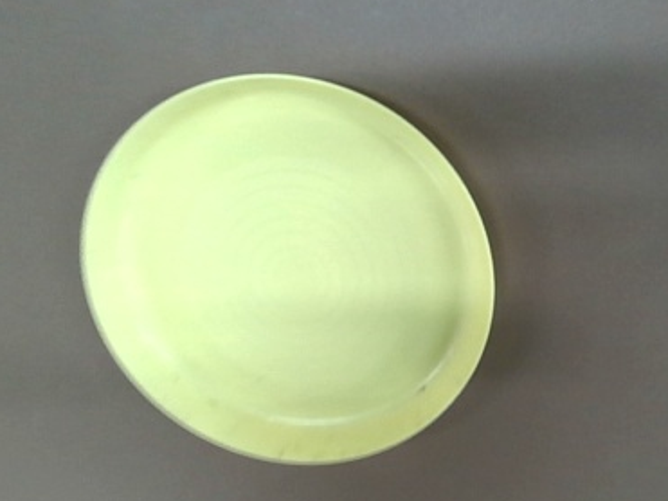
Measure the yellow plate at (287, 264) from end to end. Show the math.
Real size ≈ 18.6 cm
Edge pixels: (83, 269), (490, 269)
Apparent size = 490 - 83 = 407 px
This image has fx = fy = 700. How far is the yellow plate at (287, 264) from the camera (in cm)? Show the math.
Distance from the camera = focal length * real size / apparent size = 700 * 18.6 / 407 = 32.0 cm
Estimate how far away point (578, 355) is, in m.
0.341
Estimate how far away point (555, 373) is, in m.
0.346
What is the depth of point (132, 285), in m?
0.328
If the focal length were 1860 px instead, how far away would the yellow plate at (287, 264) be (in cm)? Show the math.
Distance from the camera = focal length * real size / apparent size = 1860 * 18.6 / 407 = 85.0 cm
